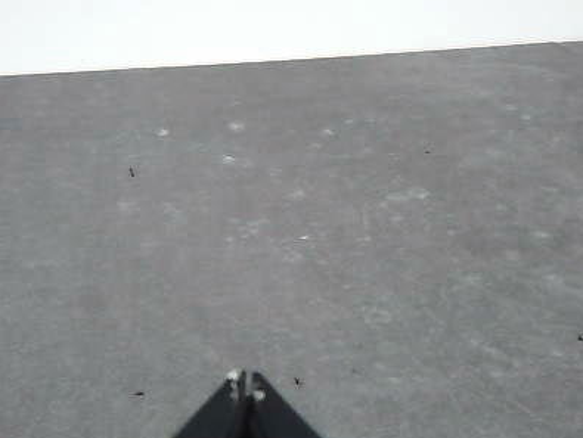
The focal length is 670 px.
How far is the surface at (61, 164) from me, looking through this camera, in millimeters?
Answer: That's 514 millimeters.
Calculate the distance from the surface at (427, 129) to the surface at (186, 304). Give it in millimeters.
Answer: My estimate is 316 millimeters.
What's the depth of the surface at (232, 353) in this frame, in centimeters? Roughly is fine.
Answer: The surface at (232, 353) sits about 32 centimeters away.
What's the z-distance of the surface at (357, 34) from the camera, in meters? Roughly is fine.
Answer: The depth is 0.77 meters.
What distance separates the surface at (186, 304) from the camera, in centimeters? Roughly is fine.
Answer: About 36 centimeters.
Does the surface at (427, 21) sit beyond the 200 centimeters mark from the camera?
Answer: no
